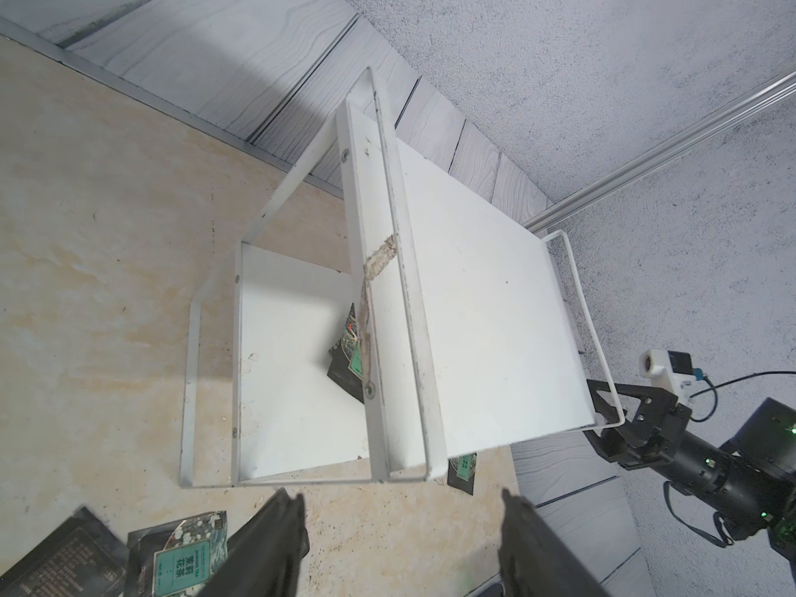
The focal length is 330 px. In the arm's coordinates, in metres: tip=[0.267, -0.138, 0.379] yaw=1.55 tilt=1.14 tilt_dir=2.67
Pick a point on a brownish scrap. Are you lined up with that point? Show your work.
Brownish scrap: pixel (379, 258)
Where the gripper would land if it went straight down: (136, 508)
Gap right in the image ≈ 0.021 m
Gap up in the image ≈ 0.109 m
Image right, in the arm's axes = (cos(yaw), sin(yaw)) = (cos(1.55), sin(1.55)) = (0.021, 1.000)
Image up, in the arm's axes = (-sin(yaw), cos(yaw)) = (-1.000, 0.021)
Move = gap right × image right + gap up × image up = 0.021 × (0.021, 1.000) + 0.109 × (-1.000, 0.021) = (-0.109, 0.023) m
Goal = tip + move = (0.267, -0.138) + (-0.109, 0.023) = (0.158, -0.115) m
Length of the move = √((-0.109)² + 0.023²) = 0.111 m
Lined up (within 0.02 m)? 0.111 ≥ 0.02, so no
